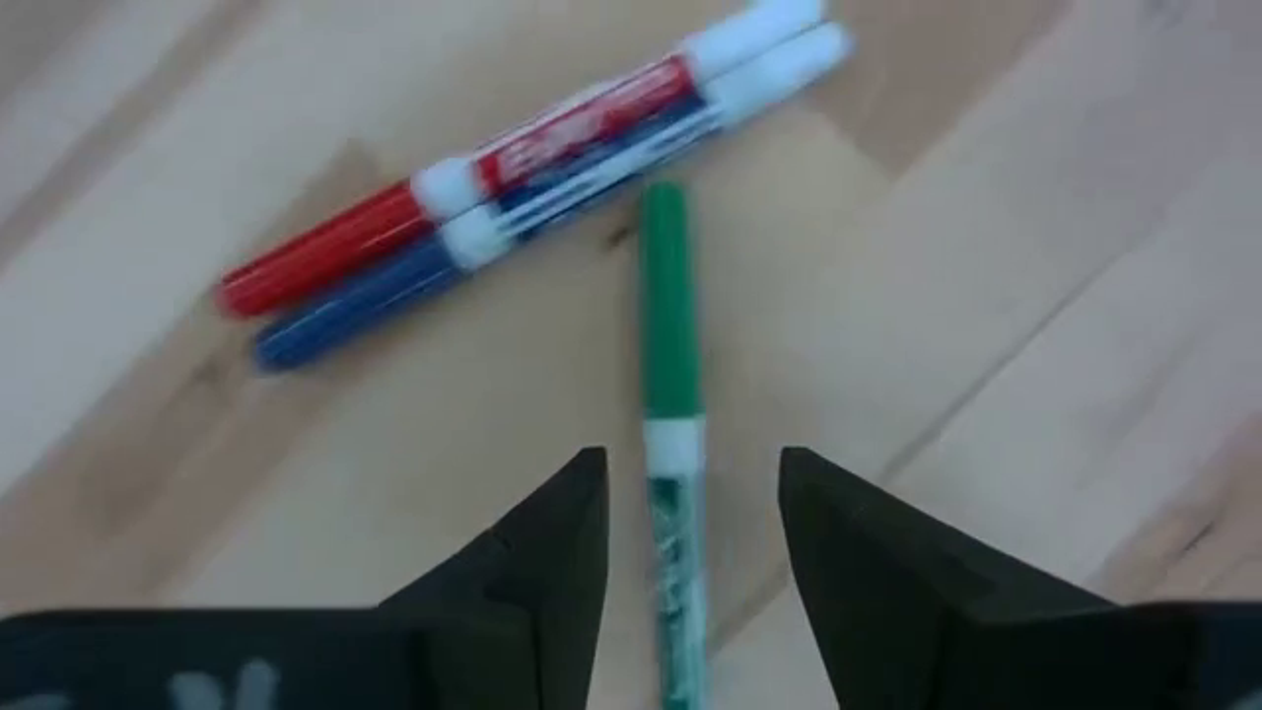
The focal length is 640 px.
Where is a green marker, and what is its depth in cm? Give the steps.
Position in the image: (667, 308)
Endpoints: (645, 448), (702, 445)
Size in pixels = sqrt((702 - 645)**2 + (448 - 445)**2) = 57 px
Real size ~ 1.1 cm
Distance from the camera = focal length * real size / size in pixels = 640 * 1.1 / 57 = 12.4 cm
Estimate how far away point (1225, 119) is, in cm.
13.4
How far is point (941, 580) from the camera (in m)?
0.062
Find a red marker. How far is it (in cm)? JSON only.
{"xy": [397, 217], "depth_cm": 12.7}
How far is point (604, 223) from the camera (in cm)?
13.6
